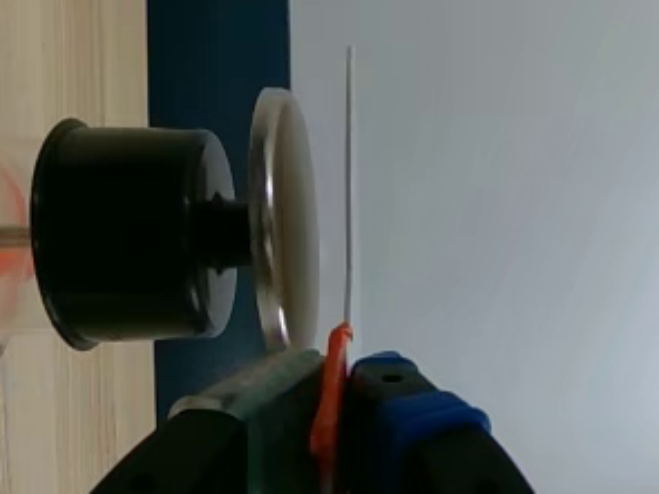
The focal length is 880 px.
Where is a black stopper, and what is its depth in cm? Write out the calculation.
Pixel: (137, 217)
Endpoints: (139, 128), (139, 338)
Size in the image = 338 − 128 = 210 px
Real size ≈ 3.5 cm
Depth = focal length × real size ÷ size in the image = 880 × 3.5 ÷ 210 = 14.7 cm
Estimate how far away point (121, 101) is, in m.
0.492
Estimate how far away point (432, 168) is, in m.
1.307
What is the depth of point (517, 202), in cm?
137.0
